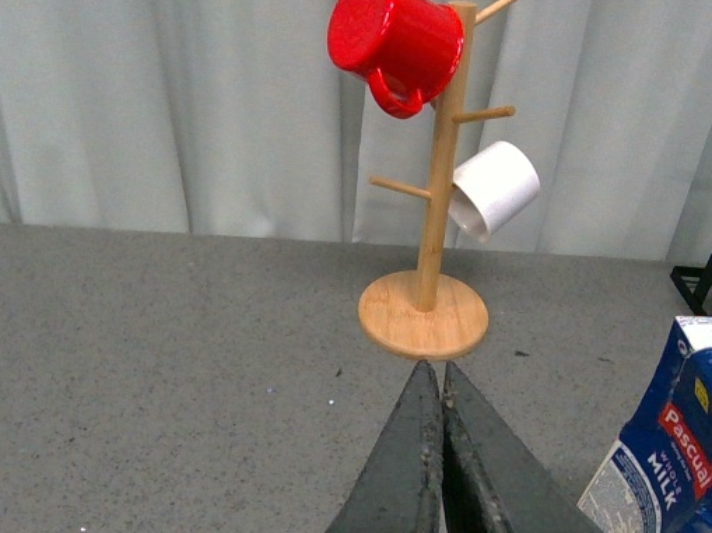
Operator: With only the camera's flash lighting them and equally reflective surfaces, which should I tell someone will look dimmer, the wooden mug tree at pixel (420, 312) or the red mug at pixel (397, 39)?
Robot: the wooden mug tree
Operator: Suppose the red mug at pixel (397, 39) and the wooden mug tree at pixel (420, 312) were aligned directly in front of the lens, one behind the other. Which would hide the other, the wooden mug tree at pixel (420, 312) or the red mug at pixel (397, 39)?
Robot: the red mug
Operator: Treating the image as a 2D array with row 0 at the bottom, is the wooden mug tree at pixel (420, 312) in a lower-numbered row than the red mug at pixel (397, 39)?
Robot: yes
